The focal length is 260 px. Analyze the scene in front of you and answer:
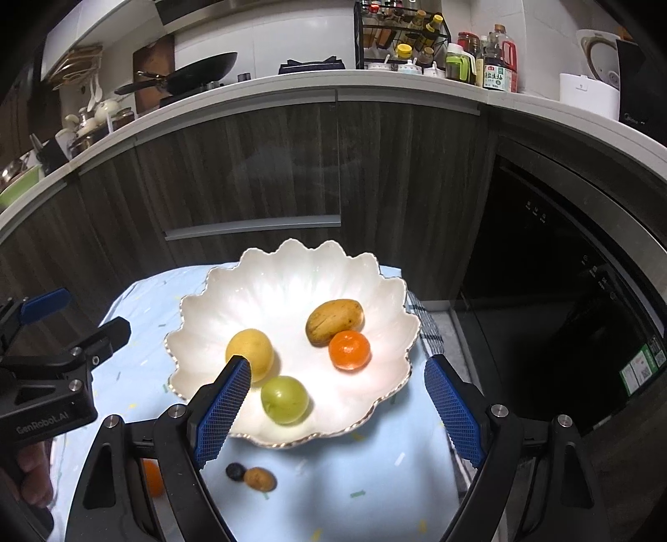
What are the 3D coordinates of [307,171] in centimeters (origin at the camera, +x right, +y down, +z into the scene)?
(-7.5, -29.1, 59.8)

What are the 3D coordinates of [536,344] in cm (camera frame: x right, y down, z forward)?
(42.2, 12.0, 41.7)

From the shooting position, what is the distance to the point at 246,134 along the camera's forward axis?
521 millimetres

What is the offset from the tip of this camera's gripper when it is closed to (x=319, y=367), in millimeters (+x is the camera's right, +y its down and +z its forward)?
(-23, 56, 162)

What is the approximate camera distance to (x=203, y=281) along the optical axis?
1.374 feet

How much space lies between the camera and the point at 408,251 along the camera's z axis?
2.498ft

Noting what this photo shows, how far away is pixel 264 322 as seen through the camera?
0.347 m

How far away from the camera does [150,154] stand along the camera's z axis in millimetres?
515

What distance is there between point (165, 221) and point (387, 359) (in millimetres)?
782

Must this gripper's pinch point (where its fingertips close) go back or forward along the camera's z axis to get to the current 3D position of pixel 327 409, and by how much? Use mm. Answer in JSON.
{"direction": "forward", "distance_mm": 117}

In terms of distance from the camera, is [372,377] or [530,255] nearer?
[372,377]

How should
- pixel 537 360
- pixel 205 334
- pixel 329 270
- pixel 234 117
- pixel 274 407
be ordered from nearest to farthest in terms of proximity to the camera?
pixel 274 407 < pixel 205 334 < pixel 329 270 < pixel 537 360 < pixel 234 117

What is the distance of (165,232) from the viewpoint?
0.704 meters

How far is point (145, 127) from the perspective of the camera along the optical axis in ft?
1.442

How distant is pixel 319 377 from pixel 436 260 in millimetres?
634

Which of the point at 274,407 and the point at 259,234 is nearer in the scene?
the point at 274,407

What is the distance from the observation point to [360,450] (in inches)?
8.59

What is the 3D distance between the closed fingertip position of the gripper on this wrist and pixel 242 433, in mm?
135

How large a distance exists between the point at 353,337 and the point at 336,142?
0.484 meters

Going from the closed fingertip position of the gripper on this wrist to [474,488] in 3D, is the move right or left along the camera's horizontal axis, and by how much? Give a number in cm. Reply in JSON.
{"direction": "right", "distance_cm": 3.3}

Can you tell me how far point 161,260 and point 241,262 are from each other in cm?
65.6

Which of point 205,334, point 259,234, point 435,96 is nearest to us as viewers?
point 205,334

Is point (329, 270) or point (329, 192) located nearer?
point (329, 270)

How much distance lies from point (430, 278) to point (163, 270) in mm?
970

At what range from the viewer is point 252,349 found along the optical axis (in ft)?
0.820

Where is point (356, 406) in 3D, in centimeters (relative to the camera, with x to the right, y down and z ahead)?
(1.8, 11.5, 23.0)

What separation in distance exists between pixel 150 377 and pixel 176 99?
86.2 centimetres
